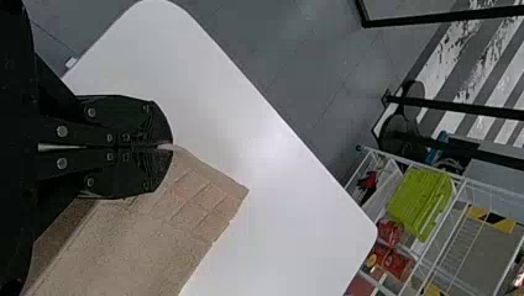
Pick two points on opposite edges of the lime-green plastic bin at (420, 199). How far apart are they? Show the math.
True size ≈ 34.5 cm
Edges: (404, 226), (437, 171)
Size in the image = √((437 − 404)² + (226 − 171)²) = 64 px
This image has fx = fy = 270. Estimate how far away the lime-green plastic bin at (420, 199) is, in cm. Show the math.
Distance from the camera = focal length × true size ÷ size in the image = 270 × 34.5 ÷ 64 = 145.5 cm
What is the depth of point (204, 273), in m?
0.329
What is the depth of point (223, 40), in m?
1.116
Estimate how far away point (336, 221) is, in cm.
46.7
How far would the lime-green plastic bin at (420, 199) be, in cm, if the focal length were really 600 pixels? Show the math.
Distance from the camera = focal length × true size ÷ size in the image = 600 × 34.5 ÷ 64 = 323.4 cm
